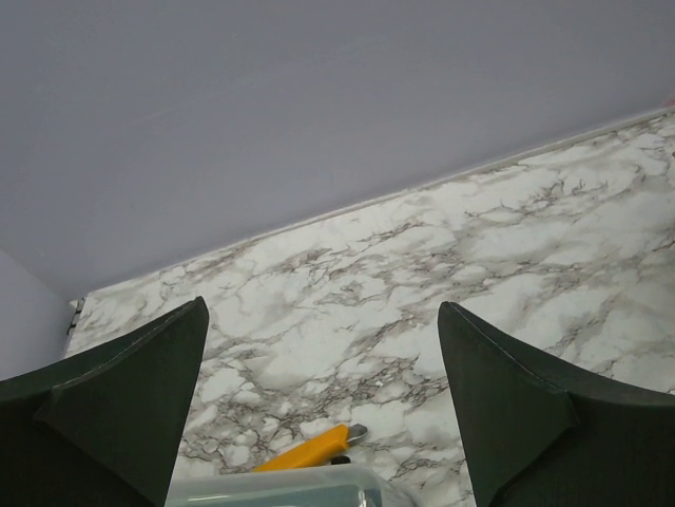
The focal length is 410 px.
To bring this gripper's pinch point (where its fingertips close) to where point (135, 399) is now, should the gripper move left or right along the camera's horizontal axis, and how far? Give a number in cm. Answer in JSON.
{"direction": "left", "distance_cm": 4.1}

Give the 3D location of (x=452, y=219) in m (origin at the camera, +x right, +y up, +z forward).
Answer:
(0.165, 0.058, 0.607)

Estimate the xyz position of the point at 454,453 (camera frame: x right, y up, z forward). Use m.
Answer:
(0.109, -0.188, 0.397)

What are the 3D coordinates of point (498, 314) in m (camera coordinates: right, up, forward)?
(0.185, -0.065, 0.484)

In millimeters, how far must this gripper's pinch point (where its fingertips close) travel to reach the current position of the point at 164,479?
69

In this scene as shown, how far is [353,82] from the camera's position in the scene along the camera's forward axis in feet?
1.848

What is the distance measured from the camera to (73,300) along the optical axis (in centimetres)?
72.7

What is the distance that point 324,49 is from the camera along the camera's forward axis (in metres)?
0.528

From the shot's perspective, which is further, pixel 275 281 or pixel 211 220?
pixel 211 220

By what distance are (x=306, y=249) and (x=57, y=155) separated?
37.0 centimetres

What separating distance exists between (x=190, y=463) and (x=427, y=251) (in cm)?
39.3

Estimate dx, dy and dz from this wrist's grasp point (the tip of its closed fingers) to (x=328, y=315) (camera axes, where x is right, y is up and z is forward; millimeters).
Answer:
(-10, -56, 400)

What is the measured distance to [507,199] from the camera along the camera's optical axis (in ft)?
1.990

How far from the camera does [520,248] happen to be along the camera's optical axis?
54.0 cm

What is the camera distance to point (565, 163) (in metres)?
0.626

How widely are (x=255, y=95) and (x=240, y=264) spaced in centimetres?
25.7

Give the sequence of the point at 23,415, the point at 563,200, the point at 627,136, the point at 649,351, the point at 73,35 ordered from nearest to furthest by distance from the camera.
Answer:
the point at 23,415
the point at 649,351
the point at 73,35
the point at 563,200
the point at 627,136

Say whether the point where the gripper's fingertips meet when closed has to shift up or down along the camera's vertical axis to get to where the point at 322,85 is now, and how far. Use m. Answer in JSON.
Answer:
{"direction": "up", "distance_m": 0.253}

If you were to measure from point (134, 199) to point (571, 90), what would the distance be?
0.683m

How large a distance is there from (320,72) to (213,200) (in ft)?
0.835

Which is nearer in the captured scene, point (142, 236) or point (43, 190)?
point (43, 190)

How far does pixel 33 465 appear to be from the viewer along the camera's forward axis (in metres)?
0.064

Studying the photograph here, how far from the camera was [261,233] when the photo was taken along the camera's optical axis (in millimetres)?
700

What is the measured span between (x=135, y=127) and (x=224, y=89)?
0.133 metres

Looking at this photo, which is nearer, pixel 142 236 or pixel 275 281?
pixel 275 281

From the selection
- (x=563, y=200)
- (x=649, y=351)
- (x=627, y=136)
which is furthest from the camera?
(x=627, y=136)

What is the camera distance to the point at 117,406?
8.7cm
